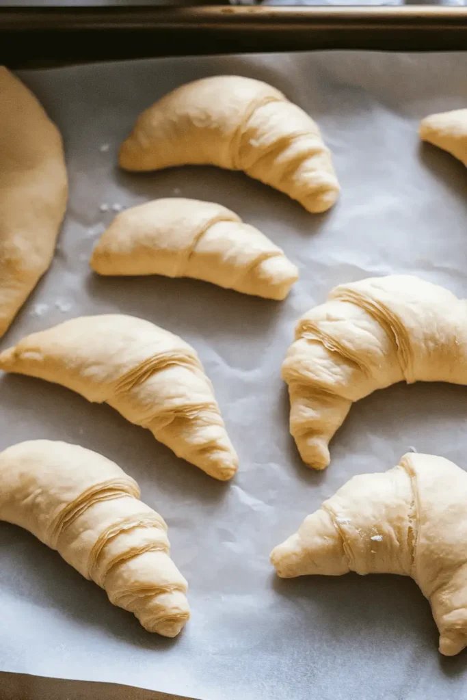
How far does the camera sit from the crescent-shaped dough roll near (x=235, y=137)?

The camera is 568 millimetres from the crescent-shaped dough roll near (x=235, y=137).

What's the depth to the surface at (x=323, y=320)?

522 millimetres, roughly.

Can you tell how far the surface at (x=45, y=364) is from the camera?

Estimated at 525 millimetres.

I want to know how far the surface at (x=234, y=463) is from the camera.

It's roughly 511 millimetres from the lens.

